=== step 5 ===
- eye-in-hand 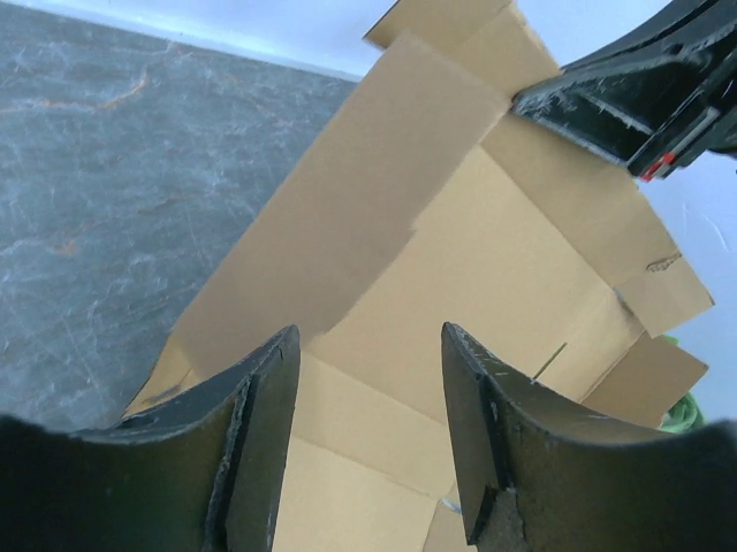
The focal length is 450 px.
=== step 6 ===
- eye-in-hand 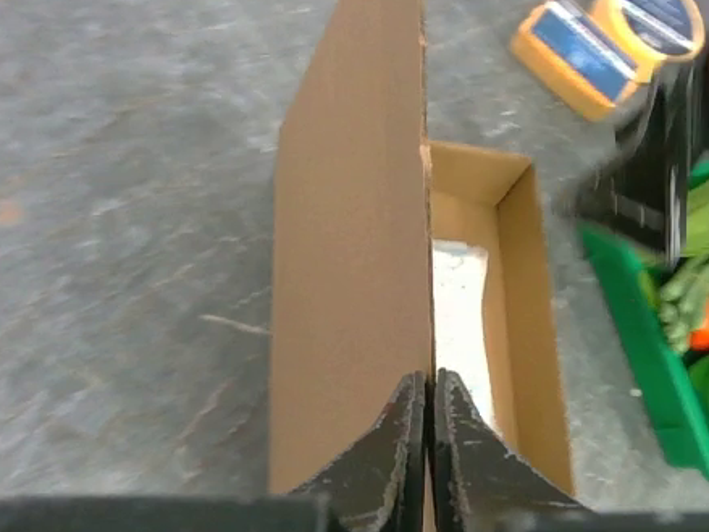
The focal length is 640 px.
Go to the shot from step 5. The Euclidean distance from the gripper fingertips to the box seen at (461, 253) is 17.1 cm.
